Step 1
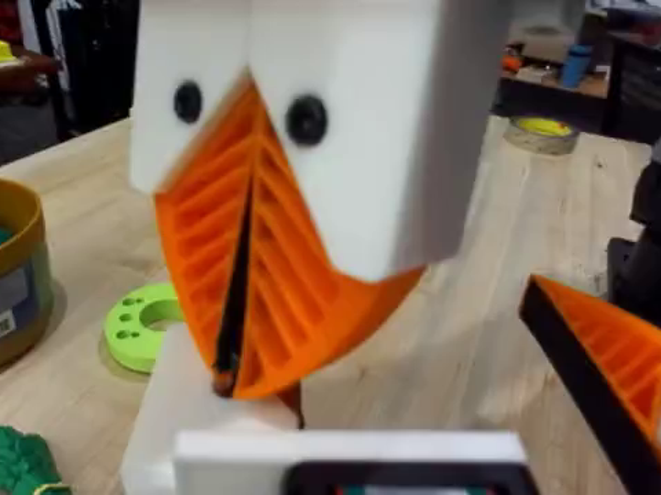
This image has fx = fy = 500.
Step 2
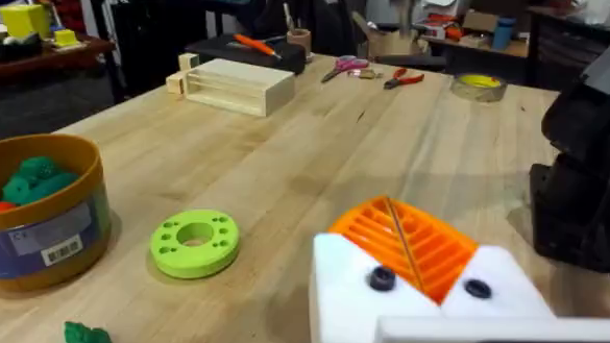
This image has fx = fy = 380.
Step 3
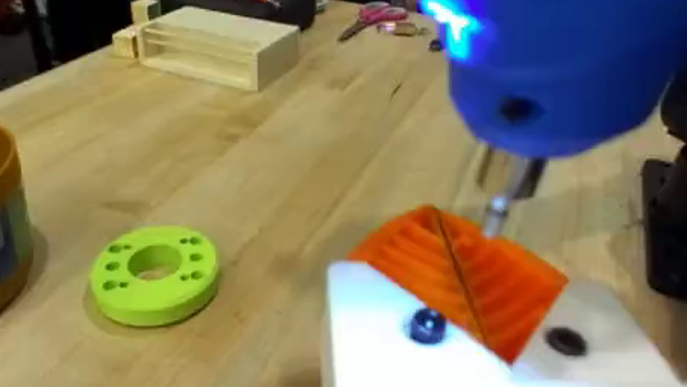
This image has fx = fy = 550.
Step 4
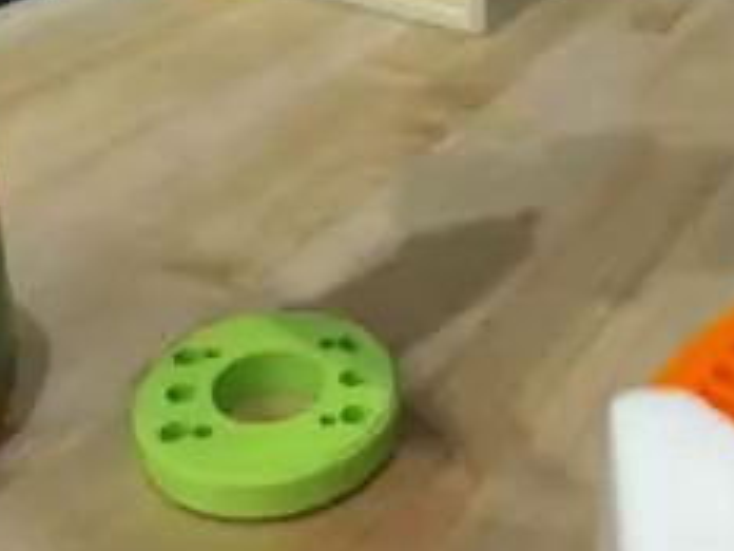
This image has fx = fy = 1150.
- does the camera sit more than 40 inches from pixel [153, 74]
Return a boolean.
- False
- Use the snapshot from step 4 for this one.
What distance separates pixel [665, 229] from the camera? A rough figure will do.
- 20 inches.
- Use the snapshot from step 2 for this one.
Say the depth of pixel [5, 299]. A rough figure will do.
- 13 inches.
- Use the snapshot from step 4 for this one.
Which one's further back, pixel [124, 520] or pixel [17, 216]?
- Pixel [17, 216].
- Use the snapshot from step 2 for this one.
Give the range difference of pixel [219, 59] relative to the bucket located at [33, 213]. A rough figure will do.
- 19 inches.
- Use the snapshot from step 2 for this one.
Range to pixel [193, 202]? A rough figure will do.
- 18 inches.
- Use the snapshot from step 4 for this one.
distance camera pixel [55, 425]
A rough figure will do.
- 17 inches.
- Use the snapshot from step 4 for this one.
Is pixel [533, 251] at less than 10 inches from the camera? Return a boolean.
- False
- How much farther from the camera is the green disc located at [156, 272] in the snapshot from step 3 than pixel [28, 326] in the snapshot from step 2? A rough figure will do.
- 3 inches.
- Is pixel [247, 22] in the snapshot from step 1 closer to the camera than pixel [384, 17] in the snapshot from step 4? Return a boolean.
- True
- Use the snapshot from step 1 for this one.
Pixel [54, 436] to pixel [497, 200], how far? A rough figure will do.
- 21 inches.
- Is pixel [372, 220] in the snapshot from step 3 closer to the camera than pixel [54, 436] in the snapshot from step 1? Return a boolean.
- False
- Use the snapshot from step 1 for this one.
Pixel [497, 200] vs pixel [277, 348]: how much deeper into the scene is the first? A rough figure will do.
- 20 inches.
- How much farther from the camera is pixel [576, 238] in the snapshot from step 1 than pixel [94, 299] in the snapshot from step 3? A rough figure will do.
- 8 inches.
